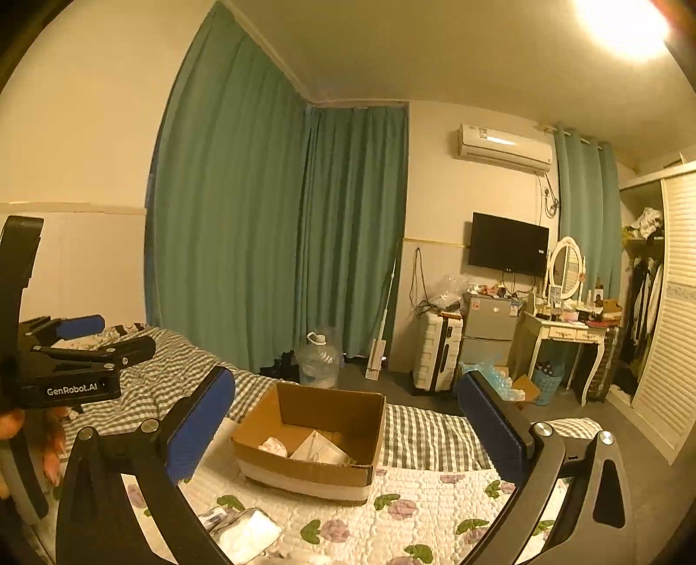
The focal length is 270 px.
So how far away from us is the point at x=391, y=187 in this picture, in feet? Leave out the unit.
7.2
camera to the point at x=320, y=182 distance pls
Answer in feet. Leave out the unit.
7.5
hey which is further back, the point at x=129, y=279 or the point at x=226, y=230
point at x=226, y=230
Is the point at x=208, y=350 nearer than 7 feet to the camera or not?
yep
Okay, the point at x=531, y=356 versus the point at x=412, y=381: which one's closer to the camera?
point at x=531, y=356
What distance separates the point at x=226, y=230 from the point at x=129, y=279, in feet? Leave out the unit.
2.4
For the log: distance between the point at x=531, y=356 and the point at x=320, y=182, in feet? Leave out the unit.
7.7
